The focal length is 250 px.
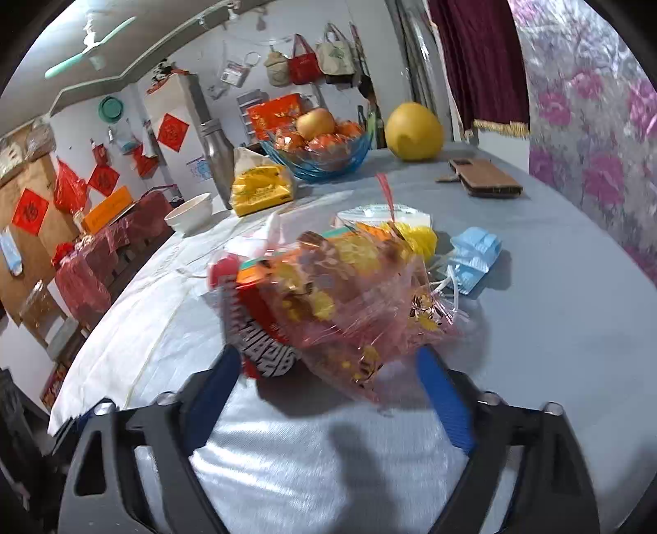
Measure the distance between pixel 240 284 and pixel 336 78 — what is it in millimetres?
2391

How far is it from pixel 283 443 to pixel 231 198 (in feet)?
1.445

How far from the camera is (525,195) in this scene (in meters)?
0.272

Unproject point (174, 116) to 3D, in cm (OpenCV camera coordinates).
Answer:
(-149.6, -156.7, 168.9)

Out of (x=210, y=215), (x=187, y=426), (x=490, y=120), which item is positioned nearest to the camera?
(x=187, y=426)

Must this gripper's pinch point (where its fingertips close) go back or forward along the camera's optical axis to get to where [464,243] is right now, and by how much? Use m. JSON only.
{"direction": "forward", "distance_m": 0.053}

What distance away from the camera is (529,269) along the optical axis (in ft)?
0.573

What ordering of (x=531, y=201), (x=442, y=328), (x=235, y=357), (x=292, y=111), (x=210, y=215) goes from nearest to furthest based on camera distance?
(x=235, y=357) < (x=442, y=328) < (x=531, y=201) < (x=210, y=215) < (x=292, y=111)

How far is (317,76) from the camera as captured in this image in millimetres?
1684

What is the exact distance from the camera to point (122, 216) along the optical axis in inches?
46.92

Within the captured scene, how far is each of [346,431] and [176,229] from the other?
0.518 m

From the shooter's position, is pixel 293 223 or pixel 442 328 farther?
pixel 293 223

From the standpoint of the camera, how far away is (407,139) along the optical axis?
434 millimetres

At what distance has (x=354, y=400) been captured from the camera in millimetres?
140

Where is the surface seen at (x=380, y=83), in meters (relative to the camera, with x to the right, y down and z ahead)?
(0.432, -1.699, 1.666)

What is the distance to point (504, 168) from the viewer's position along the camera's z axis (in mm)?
365

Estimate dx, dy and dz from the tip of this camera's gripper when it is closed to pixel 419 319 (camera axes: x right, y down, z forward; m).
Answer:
(0.050, -0.014, 0.009)

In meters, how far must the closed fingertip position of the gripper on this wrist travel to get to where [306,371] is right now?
0.048

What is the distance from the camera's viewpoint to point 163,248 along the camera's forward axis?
473 mm

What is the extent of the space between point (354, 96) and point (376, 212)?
7.557 ft

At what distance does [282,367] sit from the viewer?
0.148 metres

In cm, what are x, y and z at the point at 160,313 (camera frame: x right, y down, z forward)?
(-22.3, 4.4, 27.3)

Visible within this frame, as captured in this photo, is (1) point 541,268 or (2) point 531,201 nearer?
(1) point 541,268

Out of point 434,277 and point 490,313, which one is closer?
point 490,313

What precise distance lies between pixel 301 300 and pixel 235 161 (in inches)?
17.52

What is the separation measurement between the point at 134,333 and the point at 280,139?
45.1 cm

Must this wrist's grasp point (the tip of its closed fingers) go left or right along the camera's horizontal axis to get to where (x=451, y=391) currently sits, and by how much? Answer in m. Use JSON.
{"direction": "right", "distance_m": 0.042}
